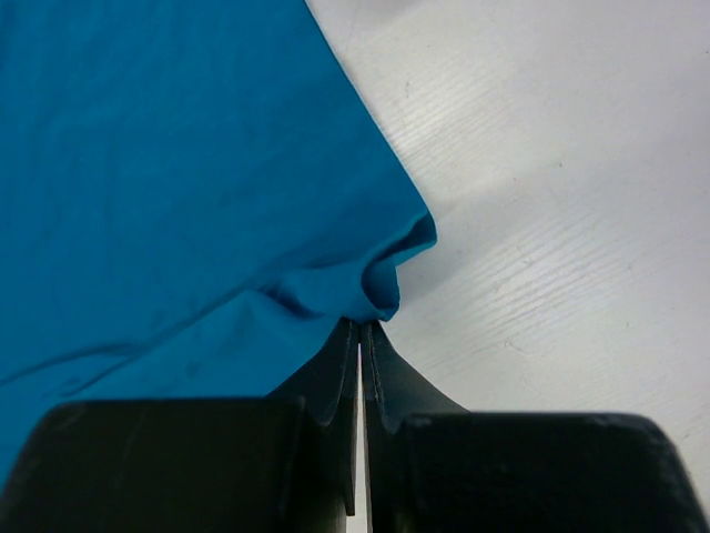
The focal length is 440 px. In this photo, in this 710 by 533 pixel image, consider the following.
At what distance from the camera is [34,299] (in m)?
0.308

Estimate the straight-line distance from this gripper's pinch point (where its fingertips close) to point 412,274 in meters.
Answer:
0.123

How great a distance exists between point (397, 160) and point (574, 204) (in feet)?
0.341

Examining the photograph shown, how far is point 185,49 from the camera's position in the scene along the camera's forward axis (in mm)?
263

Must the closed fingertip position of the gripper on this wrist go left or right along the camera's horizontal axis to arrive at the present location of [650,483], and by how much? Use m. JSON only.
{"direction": "right", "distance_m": 0.021}

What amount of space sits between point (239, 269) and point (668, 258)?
256 mm

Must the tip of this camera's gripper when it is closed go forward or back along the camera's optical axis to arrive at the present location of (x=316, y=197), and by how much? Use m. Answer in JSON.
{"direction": "forward", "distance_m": 0.116}

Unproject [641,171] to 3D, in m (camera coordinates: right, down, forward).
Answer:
(0.154, -0.056, 0.239)

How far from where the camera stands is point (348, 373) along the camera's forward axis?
9.6cm

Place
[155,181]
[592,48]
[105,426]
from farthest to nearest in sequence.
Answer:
[155,181] > [592,48] > [105,426]

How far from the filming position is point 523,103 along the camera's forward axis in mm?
242

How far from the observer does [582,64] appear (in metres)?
0.235

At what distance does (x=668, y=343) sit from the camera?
9.98 inches

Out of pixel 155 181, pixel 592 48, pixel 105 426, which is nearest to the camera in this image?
pixel 105 426

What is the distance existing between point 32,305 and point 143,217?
11.3cm

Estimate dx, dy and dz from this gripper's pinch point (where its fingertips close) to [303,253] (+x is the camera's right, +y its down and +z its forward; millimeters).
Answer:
(-36, -30, 123)

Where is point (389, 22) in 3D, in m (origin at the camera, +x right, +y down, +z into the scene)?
(0.015, -0.142, 0.245)

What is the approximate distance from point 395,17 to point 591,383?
0.245m

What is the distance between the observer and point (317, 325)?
27.2 cm

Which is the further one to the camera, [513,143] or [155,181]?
[155,181]

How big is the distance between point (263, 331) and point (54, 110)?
19.9 centimetres

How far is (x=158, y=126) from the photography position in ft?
0.898

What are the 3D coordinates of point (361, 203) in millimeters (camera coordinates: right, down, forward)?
(-2, -42, 263)

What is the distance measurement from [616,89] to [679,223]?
0.271ft

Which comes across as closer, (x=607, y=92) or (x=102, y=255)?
(x=607, y=92)

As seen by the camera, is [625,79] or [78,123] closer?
[625,79]

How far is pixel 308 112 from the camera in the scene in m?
0.258
